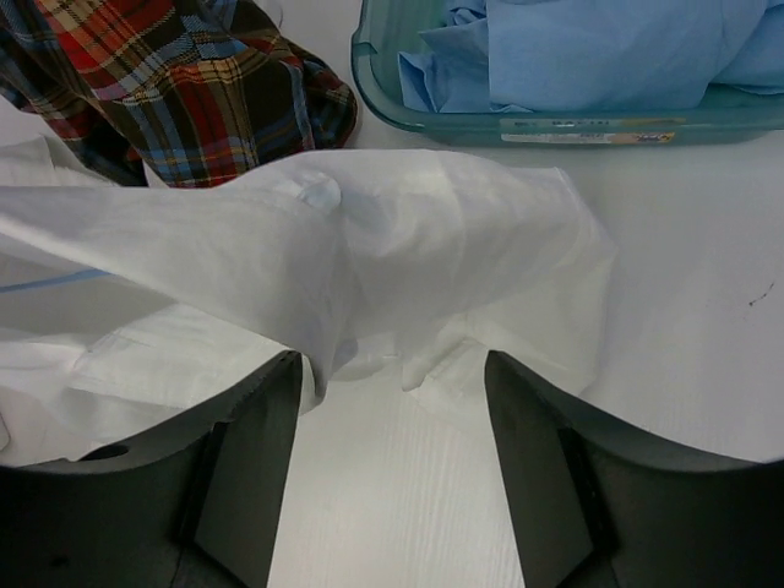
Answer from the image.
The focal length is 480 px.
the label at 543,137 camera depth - 37cm
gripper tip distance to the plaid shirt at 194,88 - 21cm
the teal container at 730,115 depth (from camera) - 32cm
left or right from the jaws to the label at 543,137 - Right
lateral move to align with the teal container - Right: 23cm
